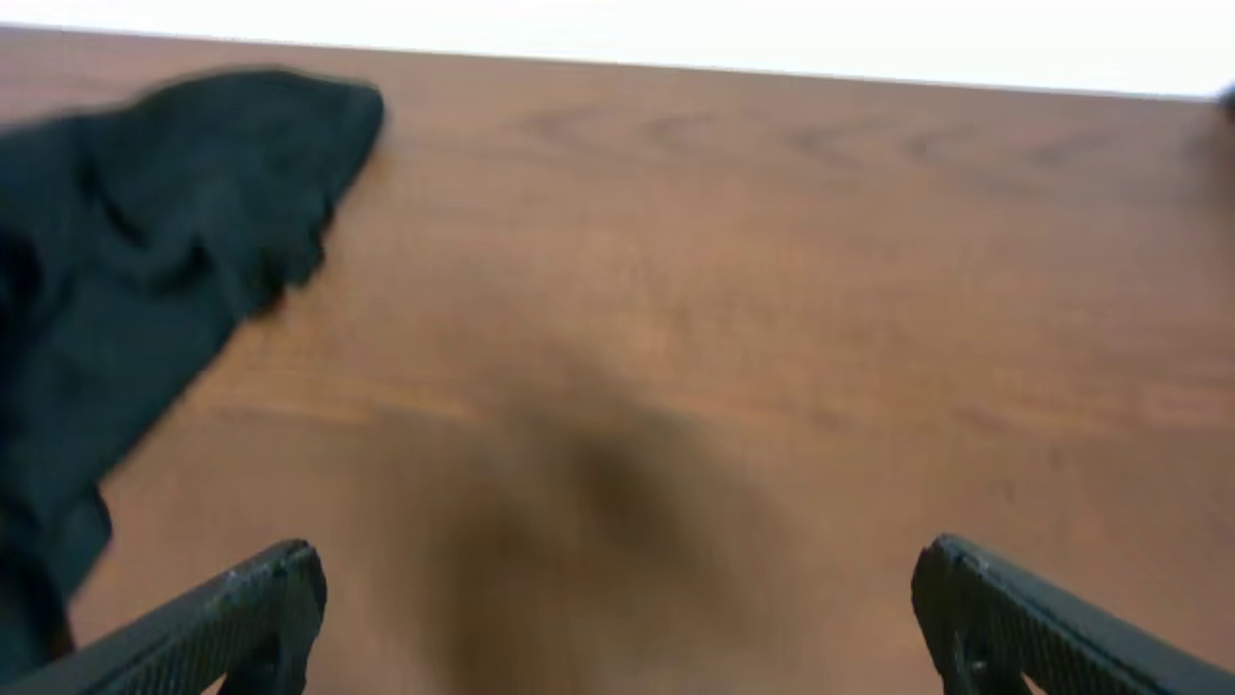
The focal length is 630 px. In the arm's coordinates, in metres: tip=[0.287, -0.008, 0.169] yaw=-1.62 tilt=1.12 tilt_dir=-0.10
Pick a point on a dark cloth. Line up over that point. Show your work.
Dark cloth: pixel (168, 194)
Spot straight below the gripper: below the picture
Error right in the picture: about -0.238 m
Error up in the picture: about 0.248 m
Picture right, in the arm's axes = (cos(yaw), sin(yaw)) = (cos(-1.62), sin(-1.62)) = (-0.049, -0.999)
Picture up, in the arm's axes = (-sin(yaw), cos(yaw)) = (0.999, -0.049)
Move = error right * picture right + error up * picture up = -0.238 * (-0.049, -0.999) + 0.248 * (0.999, -0.049) = (0.259, 0.226) m
Target = tip + move = (0.287, -0.008) + (0.259, 0.226) = (0.546, 0.218) m
Distance to move = sqrt(0.259^2 + 0.226^2) = 0.344 m
Already lined up (within 0.02 m)? 0.344 >= 0.02, so no
